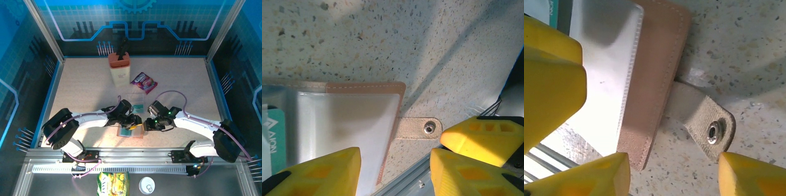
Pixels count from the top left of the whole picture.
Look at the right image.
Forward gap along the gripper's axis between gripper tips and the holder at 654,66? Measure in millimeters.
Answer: Around 53 millimeters to go.
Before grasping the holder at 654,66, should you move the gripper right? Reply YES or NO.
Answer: NO
